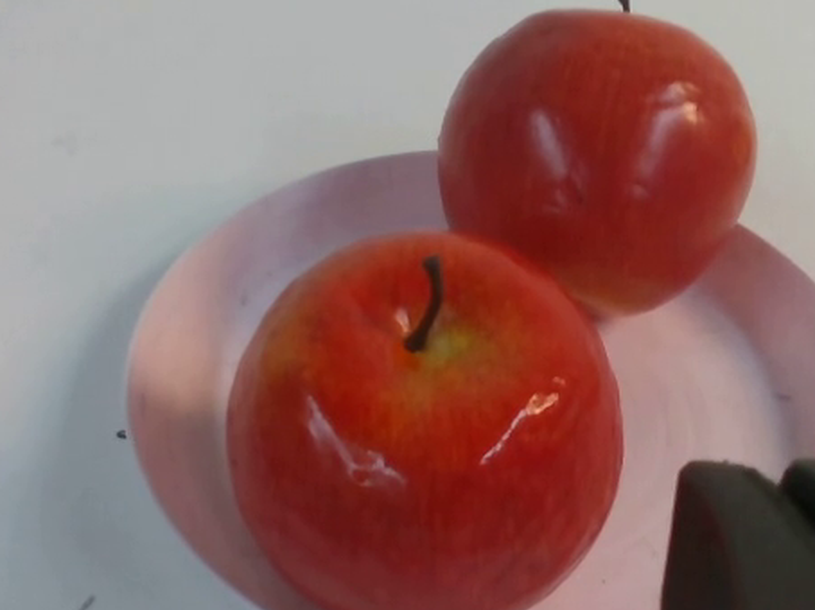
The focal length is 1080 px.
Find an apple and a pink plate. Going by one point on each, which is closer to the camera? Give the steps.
Apple: at (422, 411), depth ≈ 18.9 cm
Pink plate: at (751, 372), depth ≈ 28.9 cm
Comparison: 18.9 < 28.9
Answer: apple
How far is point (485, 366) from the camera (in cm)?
19.3
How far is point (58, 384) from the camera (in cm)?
29.3
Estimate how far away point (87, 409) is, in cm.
28.6
